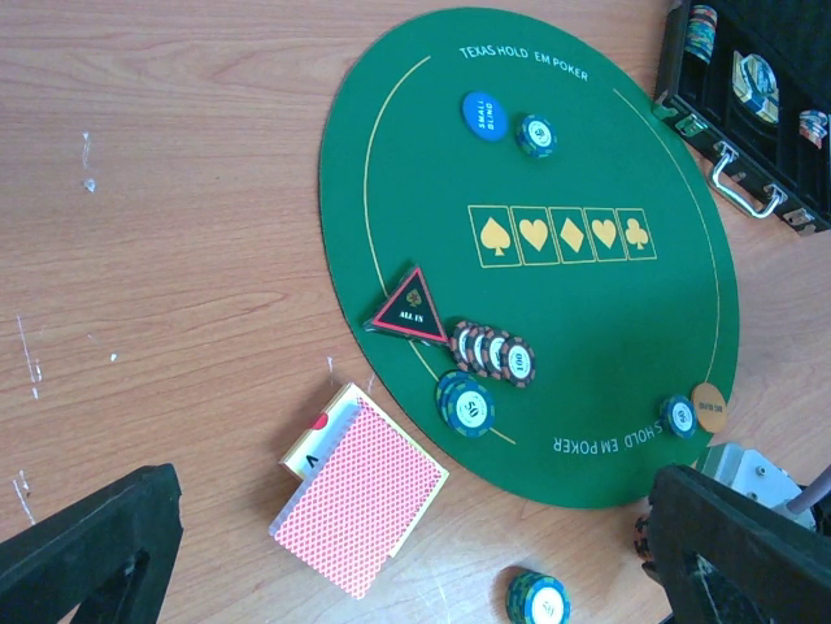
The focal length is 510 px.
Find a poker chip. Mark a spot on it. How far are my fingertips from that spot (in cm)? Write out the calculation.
Where the fingertips would meet: at (414, 497), depth ≈ 9.5 cm
Poker chip: at (517, 360), depth ≈ 40.2 cm
Ahead = object depth − fingertip depth = 40.2 − 9.5 = 30.7 cm
Right of the fingertips ≈ 8.4 cm
Down from the fingertips ≈ 0.2 cm
Total distance = √(ahead² + right² + down²) = √(30.7² + 8.4² + 0.2²) = 31.8 cm
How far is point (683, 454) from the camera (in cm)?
47.1
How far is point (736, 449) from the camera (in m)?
0.321
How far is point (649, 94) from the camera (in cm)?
59.6
